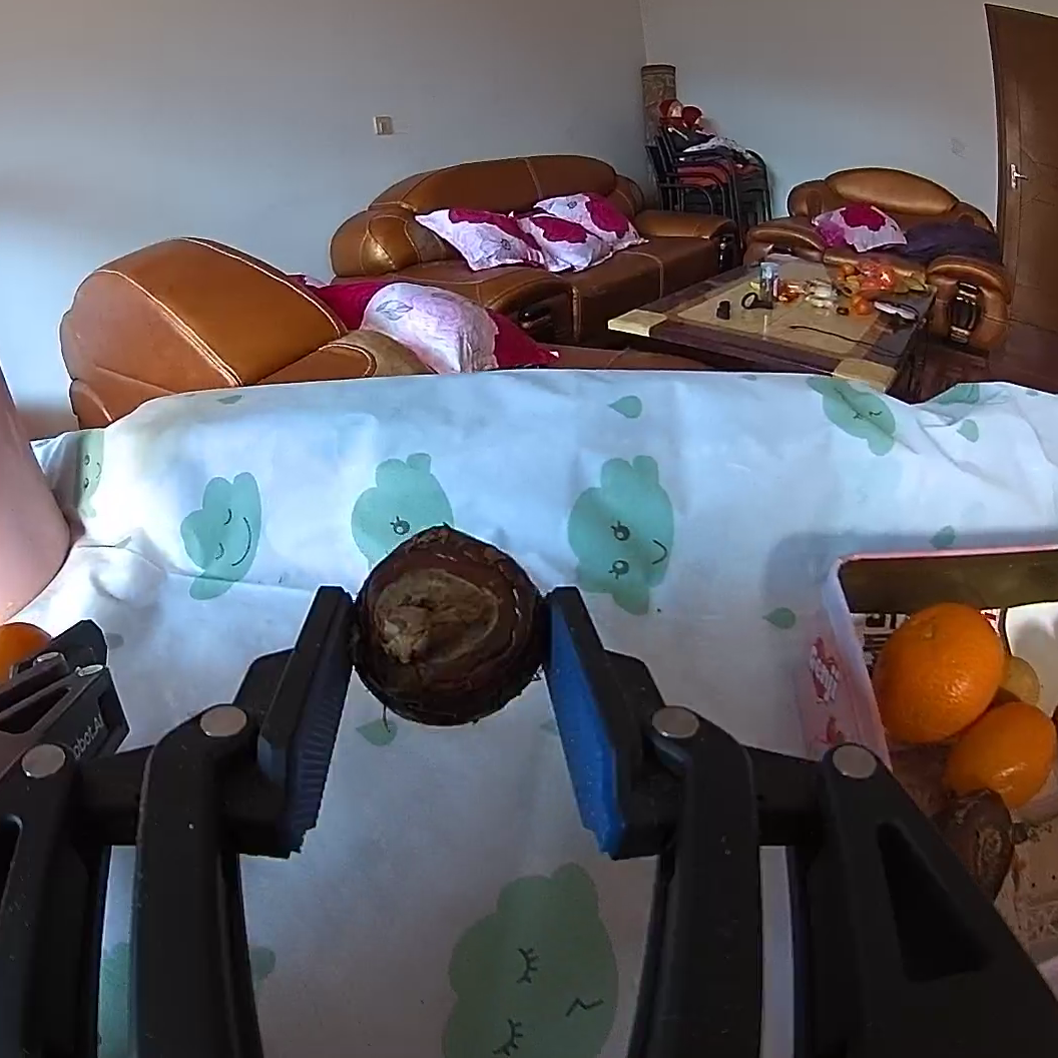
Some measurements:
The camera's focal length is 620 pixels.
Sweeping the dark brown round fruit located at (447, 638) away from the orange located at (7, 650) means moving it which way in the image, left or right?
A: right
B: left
A
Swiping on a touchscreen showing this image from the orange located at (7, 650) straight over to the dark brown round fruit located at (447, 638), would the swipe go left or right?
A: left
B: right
B
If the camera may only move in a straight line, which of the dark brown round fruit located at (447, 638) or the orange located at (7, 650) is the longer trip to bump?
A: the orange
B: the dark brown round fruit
A
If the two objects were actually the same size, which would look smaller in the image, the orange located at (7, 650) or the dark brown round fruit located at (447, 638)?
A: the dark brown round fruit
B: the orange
B
